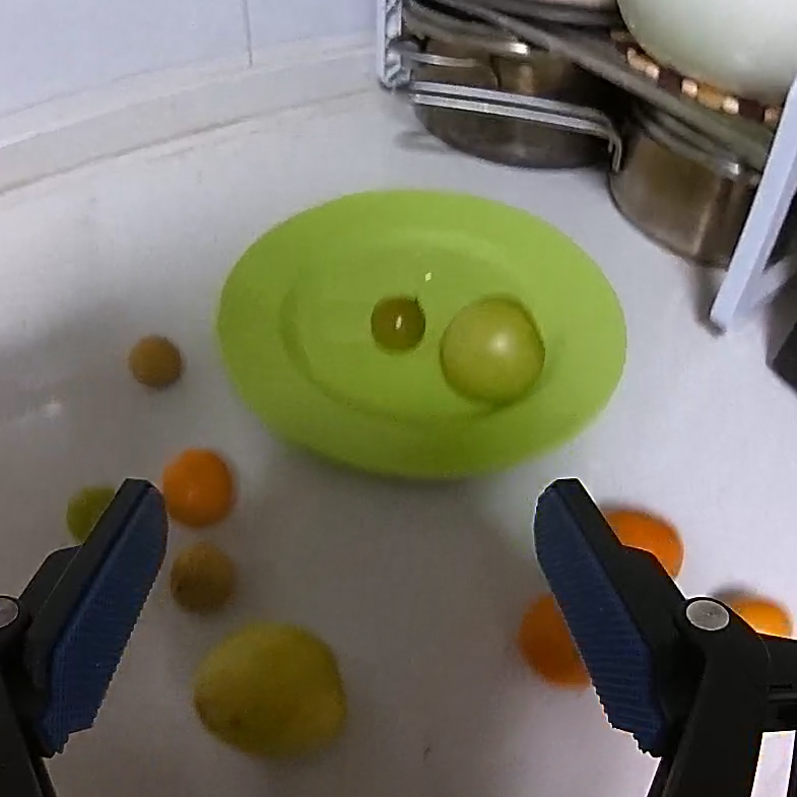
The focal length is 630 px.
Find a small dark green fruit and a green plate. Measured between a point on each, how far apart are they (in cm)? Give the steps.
Small dark green fruit: pixel (399, 321), depth ≈ 31.6 cm
Green plate: pixel (262, 349), depth ≈ 31.8 cm
Gap across the image ≈ 7.1 cm
Depth gap = 31.8 - 31.6 = 0.2 cm
Total distance = √(gap across the image² + depth gap²) = √(7.1² + 0.2²) = 7.1 cm
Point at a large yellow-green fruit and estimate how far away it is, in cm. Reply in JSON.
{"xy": [269, 686], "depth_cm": 16.7}
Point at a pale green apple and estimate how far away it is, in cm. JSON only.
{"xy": [492, 349], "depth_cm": 27.7}
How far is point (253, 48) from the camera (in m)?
0.527
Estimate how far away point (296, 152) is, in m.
0.504
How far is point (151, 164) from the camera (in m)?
0.497
